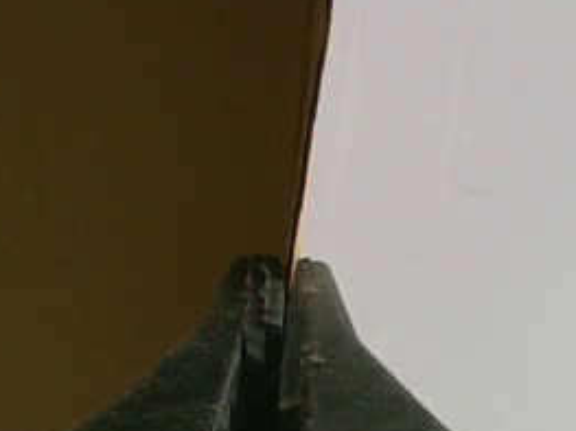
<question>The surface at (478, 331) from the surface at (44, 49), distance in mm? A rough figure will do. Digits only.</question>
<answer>462</answer>
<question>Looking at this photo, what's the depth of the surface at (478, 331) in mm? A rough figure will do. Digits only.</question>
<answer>605</answer>
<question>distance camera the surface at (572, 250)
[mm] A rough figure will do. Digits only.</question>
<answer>584</answer>
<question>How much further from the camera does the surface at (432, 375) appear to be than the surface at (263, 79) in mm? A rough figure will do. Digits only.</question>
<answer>430</answer>
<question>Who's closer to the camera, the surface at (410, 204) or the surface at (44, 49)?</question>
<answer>surface at (44, 49)</answer>
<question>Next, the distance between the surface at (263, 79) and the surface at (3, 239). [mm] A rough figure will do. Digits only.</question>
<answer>64</answer>
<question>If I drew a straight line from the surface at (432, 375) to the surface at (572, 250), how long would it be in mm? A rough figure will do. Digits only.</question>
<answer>119</answer>
